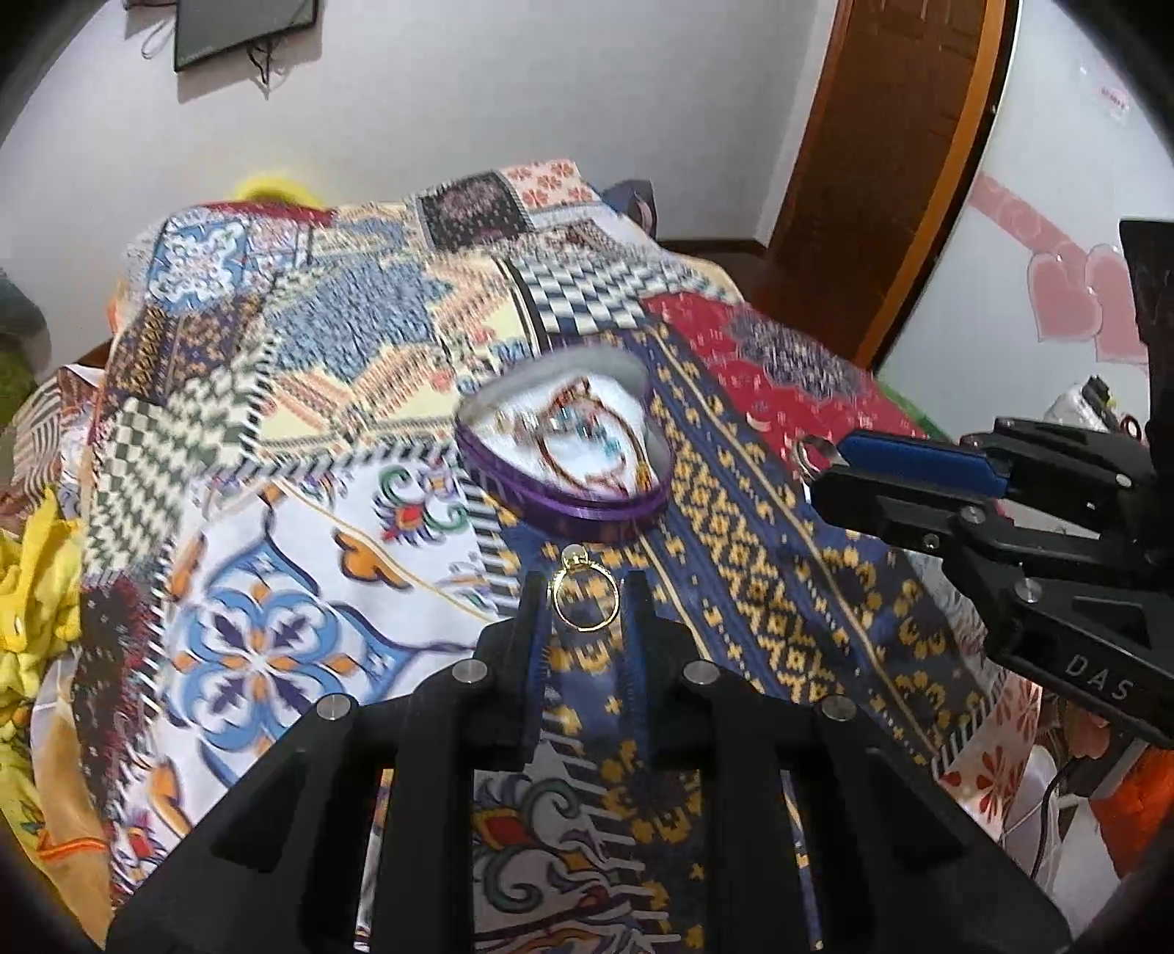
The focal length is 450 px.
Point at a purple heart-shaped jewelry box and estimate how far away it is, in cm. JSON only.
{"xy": [569, 514], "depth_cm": 18.1}
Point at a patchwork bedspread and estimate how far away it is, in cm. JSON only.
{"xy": [291, 538], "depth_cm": 15.9}
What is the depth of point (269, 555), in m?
0.146
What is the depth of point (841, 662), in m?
0.157
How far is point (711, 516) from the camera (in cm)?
20.3
